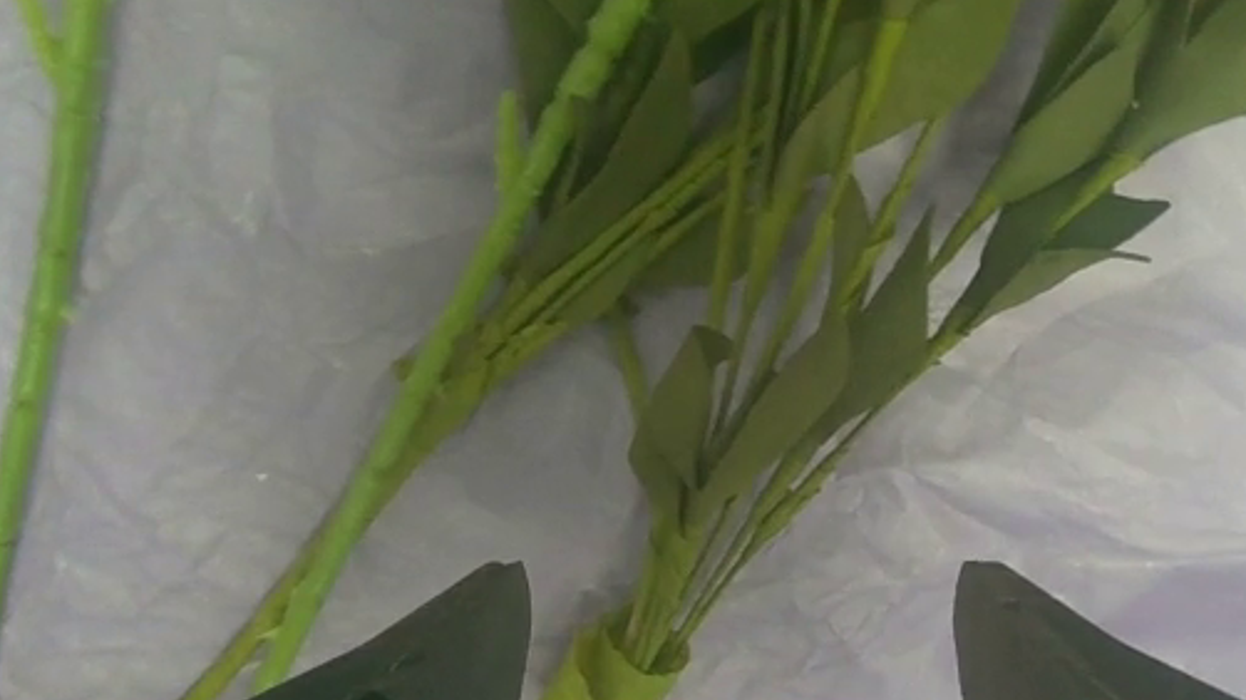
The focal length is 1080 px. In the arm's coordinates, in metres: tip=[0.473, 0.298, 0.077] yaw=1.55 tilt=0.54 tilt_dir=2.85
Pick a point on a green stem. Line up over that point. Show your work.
Green stem: pixel (75, 48)
Going straight down, the gripper lands at: (709, 498)
Offset right in the picture ~ -0.086 m
Offset up in the picture ~ 0.071 m
Picture right, in the arm's axes = (cos(yaw), sin(yaw)) = (cos(1.55), sin(1.55)) = (0.021, 1.000)
Picture up, in the arm's axes = (-sin(yaw), cos(yaw)) = (-1.000, 0.021)
Move = offset right * picture right + offset up * picture up = -0.086 * (0.021, 1.000) + 0.071 * (-1.000, 0.021) = (-0.073, -0.085) m
New position = tip + move = (0.473, 0.298) + (-0.073, -0.085) = (0.400, 0.213) m
Distance to move = sqrt((-0.073)**2 + (-0.085)**2) = 0.112 m
Lined up before the move (within 0.02 m)? 0.112 >= 0.02, so no
